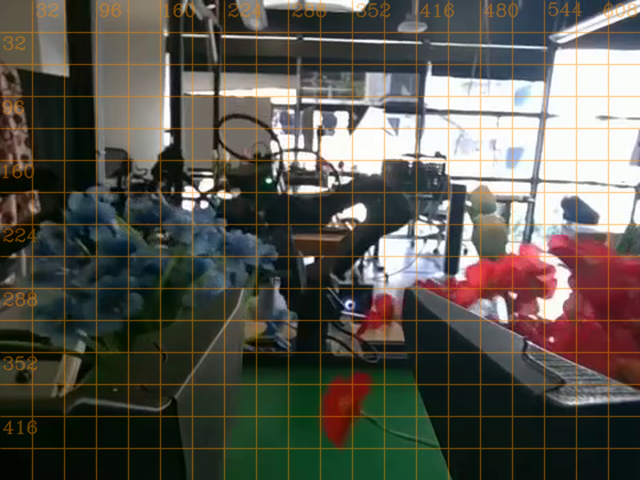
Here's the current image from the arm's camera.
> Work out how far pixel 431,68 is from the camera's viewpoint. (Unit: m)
I'd estimate 4.53 m.
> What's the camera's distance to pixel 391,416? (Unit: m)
Pixel 391,416 sits about 0.61 m away.
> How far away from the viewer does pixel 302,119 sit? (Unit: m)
Maybe 4.70 m.
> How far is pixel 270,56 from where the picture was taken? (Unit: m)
About 4.55 m from the camera.
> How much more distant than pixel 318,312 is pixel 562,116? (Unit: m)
3.67 m.
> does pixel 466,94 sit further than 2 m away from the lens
yep
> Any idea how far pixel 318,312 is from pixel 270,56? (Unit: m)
About 4.40 m, straight-line.
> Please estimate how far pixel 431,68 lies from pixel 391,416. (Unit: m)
It comes to 4.53 m.
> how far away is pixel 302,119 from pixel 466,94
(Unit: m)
Estimated: 1.73 m.
